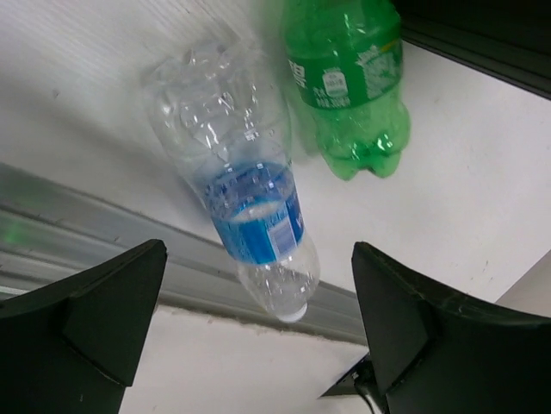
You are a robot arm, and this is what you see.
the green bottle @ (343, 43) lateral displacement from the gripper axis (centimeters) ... 3.9 right
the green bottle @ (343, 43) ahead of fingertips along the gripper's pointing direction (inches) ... 3.1
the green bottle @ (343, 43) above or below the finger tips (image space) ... above
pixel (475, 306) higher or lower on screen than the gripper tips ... lower
